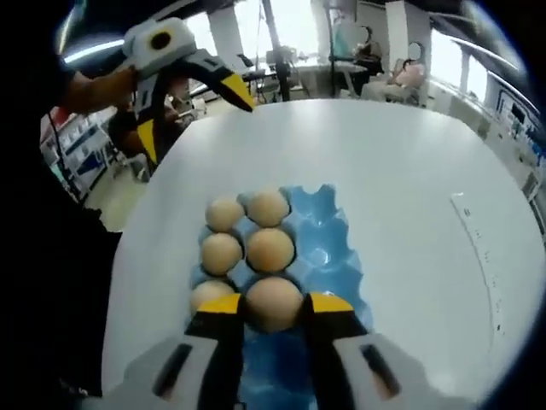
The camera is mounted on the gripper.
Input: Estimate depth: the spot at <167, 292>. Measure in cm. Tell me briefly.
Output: Maybe 16.2 cm.
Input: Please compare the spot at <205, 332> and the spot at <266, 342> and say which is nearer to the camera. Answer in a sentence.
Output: The spot at <205, 332> is nearer the lens.
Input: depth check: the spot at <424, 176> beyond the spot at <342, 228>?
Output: yep
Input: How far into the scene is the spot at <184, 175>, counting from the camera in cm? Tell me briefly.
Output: Roughly 30.7 cm from the viewpoint.
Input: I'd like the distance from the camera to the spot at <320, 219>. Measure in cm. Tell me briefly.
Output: 17.2 cm or so.
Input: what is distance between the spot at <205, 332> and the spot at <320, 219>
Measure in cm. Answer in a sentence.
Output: I'd say 14.1 cm.
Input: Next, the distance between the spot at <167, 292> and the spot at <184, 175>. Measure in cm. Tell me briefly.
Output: Roughly 22.1 cm in a straight line.
